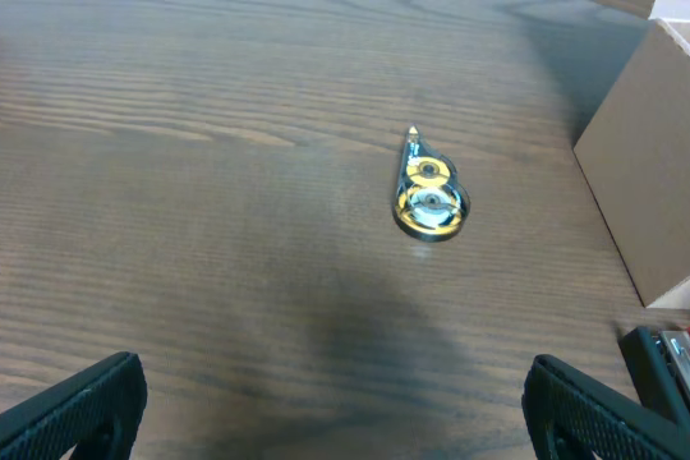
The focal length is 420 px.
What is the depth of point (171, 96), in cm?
33.5
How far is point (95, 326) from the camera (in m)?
0.216
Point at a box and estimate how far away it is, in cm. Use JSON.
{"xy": [656, 147], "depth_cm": 22.5}
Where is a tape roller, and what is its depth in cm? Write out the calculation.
Pixel: (432, 203)
Opposite edges: (397, 179), (465, 192)
Apparent size = √((465 - 397)² + (192 - 179)²) = 69 px
Actual size ≈ 4.4 cm
Distance = focal length × actual size / apparent size = 420 × 4.4 / 69 = 26.8 cm
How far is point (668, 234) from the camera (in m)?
0.214
